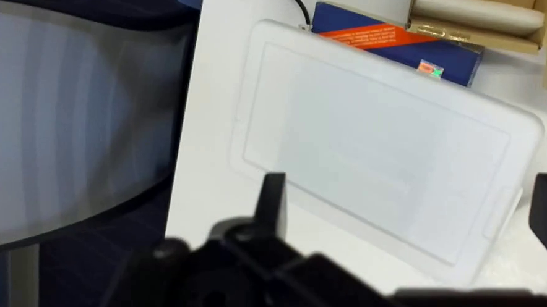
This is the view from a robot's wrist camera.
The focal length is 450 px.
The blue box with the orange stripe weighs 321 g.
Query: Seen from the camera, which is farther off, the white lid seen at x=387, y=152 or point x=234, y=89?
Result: Point x=234, y=89.
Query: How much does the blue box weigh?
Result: 321 g
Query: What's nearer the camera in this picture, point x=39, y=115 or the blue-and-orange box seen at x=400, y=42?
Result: The blue-and-orange box seen at x=400, y=42.
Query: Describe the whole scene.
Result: A white, rounded rectangular plastic object, like a lid or container, lies on a white table. Behind it are a dark blue box with an orange stripe and an open brown cardboard box. Blurry black gripper parts are at the bottom, and a light, curved, dark-edged object is to the left of the table.
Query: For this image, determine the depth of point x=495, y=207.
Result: 41.4 cm.
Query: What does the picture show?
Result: A white tabletop holding a flat white plastic object and some boxes, seen from above a black gripper.
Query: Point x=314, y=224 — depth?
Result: 61.9 cm.
